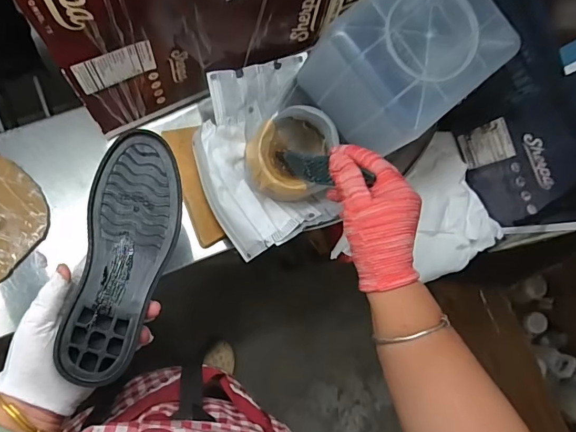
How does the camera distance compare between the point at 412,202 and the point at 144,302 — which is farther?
the point at 412,202

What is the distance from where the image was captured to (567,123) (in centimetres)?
43.4

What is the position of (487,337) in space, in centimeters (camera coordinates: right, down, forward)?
(44.9, 28.4, 98.5)

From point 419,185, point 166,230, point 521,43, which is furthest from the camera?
point 419,185

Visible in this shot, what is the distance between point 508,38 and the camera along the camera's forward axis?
43.3 centimetres

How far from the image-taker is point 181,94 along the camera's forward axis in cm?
53.0

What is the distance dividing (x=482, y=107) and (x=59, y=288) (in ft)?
1.610

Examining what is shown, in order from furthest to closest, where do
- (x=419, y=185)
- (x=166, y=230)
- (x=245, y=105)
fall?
(x=419, y=185), (x=245, y=105), (x=166, y=230)

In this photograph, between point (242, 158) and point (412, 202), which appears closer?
point (412, 202)

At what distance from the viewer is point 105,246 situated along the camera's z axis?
0.326 m

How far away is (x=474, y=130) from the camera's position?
0.543 metres

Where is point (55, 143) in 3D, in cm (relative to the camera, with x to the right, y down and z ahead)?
(-29.4, -9.1, 48.9)

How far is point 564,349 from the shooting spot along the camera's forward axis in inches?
48.24

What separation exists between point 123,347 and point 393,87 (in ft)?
1.080

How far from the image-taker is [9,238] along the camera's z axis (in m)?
0.450

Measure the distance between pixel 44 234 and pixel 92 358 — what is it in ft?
0.787

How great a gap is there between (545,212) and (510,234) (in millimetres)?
73

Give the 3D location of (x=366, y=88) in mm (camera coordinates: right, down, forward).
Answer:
(68, -116, 405)

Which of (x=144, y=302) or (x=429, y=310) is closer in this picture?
(x=144, y=302)

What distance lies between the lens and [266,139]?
47.0cm

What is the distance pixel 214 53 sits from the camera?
0.507m

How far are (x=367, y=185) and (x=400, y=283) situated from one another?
0.092m

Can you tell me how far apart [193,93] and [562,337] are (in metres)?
1.162
